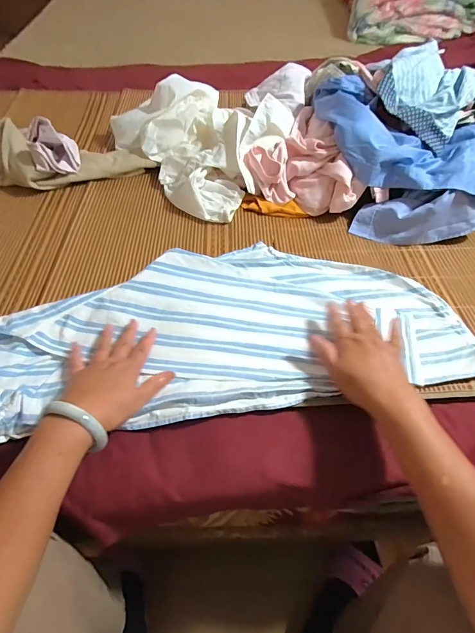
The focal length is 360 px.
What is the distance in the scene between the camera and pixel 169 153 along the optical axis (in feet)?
2.52

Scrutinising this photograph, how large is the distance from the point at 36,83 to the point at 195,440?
1155mm

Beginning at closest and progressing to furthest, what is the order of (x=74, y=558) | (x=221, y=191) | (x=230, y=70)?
(x=74, y=558) < (x=221, y=191) < (x=230, y=70)

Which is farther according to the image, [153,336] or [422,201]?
[422,201]

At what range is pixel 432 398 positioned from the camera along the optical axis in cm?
46.4

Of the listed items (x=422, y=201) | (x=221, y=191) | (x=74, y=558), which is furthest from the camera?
(x=221, y=191)

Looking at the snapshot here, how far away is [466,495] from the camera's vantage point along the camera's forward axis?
1.043 ft

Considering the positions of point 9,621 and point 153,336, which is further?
point 153,336

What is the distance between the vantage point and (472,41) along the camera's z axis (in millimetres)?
1199

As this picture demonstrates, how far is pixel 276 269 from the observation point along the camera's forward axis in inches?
23.72

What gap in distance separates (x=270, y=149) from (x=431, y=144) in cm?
29.7

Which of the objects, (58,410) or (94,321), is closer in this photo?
(58,410)

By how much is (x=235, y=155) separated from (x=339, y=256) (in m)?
0.28

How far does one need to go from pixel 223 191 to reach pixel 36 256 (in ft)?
1.17

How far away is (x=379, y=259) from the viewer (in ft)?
2.10

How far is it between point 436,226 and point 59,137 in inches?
28.66

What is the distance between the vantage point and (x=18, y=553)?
31.7cm

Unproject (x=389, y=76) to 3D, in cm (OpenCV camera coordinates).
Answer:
(27.3, -43.0, 64.3)

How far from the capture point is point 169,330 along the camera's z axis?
20.36 inches

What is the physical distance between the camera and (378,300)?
1.842 ft

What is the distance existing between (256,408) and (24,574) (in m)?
0.27

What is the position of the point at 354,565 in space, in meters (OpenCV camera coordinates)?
(0.219, 0.467, 0.673)

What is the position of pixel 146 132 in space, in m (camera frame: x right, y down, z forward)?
(-0.193, -0.388, 0.759)
